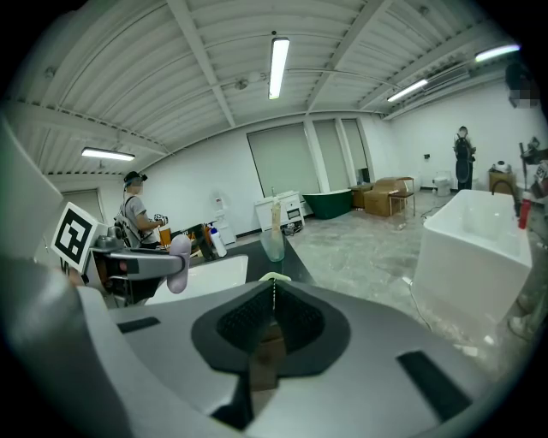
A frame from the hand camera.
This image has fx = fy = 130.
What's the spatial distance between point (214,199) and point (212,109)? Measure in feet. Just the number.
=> 6.6
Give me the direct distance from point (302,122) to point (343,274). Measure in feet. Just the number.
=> 11.9
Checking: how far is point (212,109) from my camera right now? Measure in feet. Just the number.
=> 6.5
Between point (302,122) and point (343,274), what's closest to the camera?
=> point (343,274)
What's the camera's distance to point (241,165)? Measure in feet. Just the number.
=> 9.8
